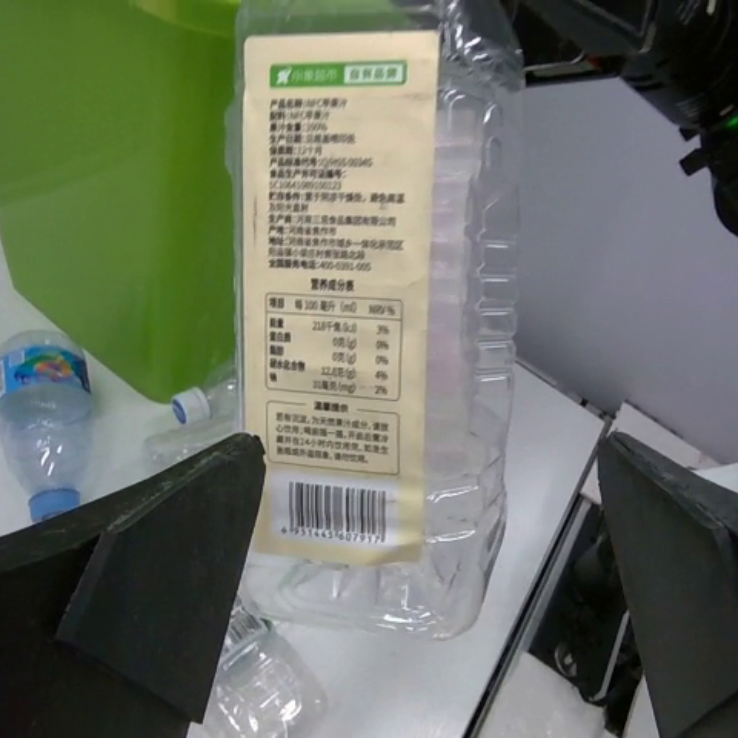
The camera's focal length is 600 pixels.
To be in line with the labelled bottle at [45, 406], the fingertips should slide 313mm left.
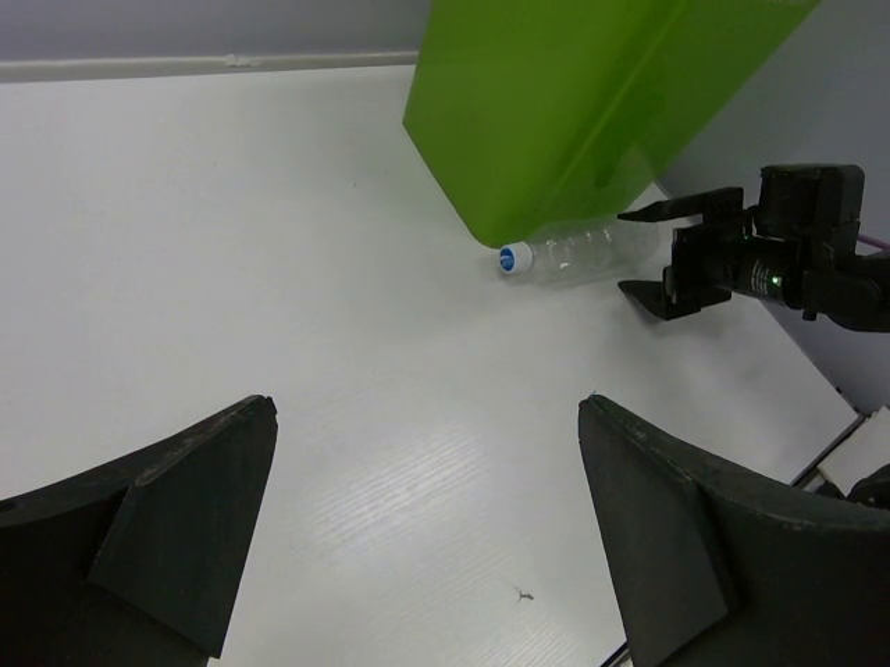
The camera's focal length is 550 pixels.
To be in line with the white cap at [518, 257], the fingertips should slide 77mm right.
